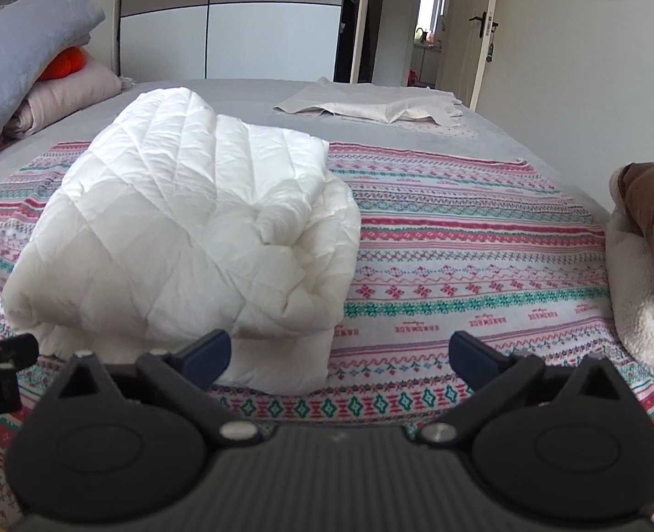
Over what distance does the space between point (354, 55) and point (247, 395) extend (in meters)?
2.248

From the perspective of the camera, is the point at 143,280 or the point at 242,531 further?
the point at 143,280

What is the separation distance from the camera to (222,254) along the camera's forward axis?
0.570ft

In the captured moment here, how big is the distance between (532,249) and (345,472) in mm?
436

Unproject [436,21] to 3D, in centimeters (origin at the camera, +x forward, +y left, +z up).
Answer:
(404.5, -164.9, 370.8)

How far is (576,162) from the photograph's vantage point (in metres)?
1.142

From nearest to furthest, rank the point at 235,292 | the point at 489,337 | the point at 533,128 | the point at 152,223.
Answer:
the point at 235,292, the point at 152,223, the point at 489,337, the point at 533,128

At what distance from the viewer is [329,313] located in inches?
6.78

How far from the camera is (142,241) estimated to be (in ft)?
0.599

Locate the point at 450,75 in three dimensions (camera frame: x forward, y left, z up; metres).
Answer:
(2.163, -0.920, 1.423)

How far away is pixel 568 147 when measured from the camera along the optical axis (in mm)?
1178

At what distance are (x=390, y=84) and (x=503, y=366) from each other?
13.269 feet

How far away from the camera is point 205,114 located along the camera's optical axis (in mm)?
289

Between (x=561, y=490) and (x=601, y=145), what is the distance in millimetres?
1507

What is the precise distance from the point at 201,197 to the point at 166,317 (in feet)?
0.308

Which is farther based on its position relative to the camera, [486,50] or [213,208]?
[486,50]

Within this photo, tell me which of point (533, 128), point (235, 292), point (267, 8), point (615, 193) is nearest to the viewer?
point (235, 292)

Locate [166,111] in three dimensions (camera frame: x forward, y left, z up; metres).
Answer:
(0.282, 0.158, 0.148)

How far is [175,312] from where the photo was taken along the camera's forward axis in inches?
6.52

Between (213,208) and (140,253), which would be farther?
(213,208)

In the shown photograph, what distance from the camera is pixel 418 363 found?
247 millimetres

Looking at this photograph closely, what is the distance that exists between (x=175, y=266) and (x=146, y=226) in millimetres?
44

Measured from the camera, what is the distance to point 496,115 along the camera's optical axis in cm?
173.4
